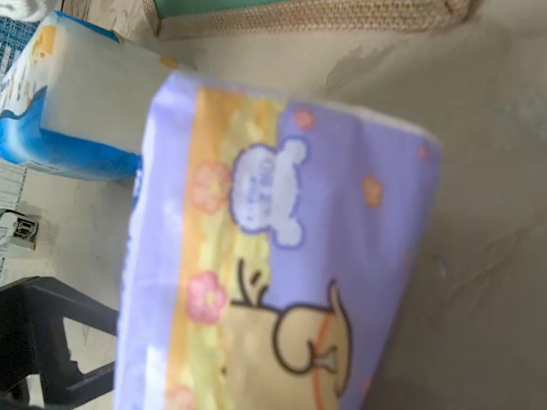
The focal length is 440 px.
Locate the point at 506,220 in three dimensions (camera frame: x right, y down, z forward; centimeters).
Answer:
(6.5, 0.4, 13.3)

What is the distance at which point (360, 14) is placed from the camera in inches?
7.25

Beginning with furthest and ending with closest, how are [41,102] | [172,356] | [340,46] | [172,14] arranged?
[172,14] > [41,102] > [340,46] > [172,356]

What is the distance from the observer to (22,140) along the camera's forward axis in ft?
0.821

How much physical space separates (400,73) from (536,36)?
0.043 metres

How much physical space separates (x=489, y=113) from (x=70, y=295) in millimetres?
195

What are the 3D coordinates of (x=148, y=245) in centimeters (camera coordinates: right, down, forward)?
(-2.0, 0.6, 6.8)

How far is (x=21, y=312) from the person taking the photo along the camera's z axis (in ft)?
0.698

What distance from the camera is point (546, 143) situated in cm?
13.0

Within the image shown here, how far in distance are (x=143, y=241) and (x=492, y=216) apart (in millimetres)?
108

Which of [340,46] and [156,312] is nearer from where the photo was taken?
[156,312]

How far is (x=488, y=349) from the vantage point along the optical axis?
0.131 metres

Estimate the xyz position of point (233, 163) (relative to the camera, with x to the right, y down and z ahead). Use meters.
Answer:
(-0.007, -0.006, 0.068)

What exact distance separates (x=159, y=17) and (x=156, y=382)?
31.2 centimetres

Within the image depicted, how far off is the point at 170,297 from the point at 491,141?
113 millimetres

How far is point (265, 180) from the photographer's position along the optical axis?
68mm

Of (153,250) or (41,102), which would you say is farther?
(41,102)

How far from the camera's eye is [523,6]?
14.2 centimetres

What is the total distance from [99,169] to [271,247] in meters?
0.227

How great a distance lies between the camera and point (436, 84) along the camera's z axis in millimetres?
158

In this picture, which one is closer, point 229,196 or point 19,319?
point 229,196

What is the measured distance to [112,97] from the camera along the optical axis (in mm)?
241

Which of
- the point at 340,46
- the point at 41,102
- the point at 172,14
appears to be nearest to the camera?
the point at 340,46
